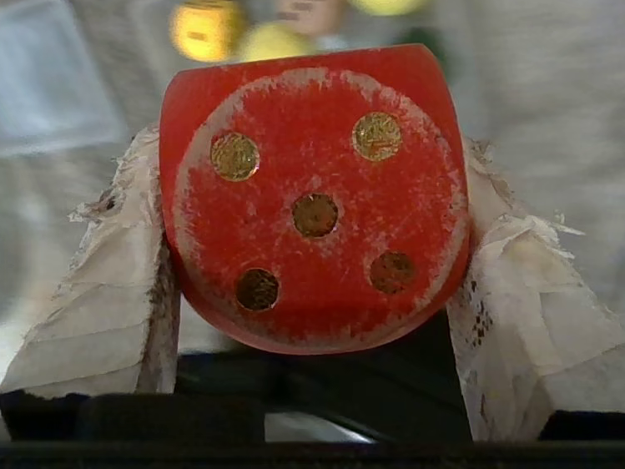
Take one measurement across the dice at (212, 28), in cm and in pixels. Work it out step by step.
Physical size ≈ 7.1 cm
Endpoints: (171, 28), (244, 28)
Size in pixels = 244 - 171 = 73 px
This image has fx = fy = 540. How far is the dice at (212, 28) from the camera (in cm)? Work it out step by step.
Depth = focal length × physical size / size in pixels = 540 × 7.1 / 73 = 52.5 cm
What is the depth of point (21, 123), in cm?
73.8
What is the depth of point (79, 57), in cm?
64.4
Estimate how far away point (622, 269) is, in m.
0.486
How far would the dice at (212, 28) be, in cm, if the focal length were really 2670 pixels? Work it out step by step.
Depth = focal length × physical size / size in pixels = 2670 × 7.1 / 73 = 259.7 cm
